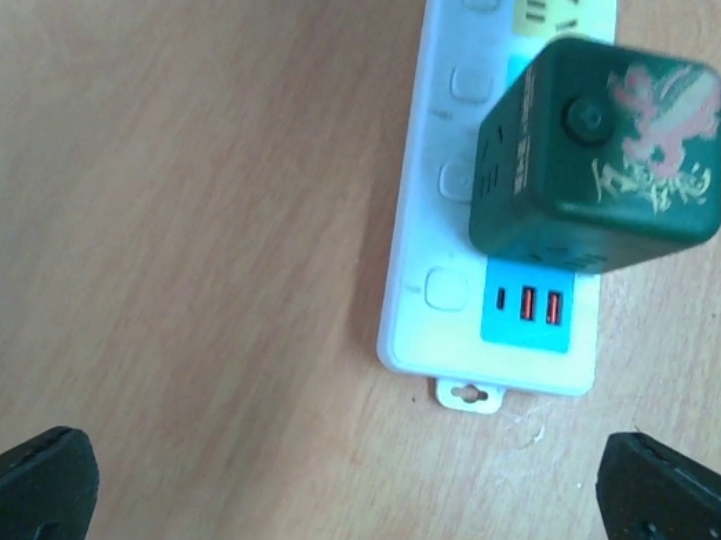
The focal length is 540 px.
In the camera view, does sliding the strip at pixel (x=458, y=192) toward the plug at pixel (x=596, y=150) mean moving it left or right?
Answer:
right
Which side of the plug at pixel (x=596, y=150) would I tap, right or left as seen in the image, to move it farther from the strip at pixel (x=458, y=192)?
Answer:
left
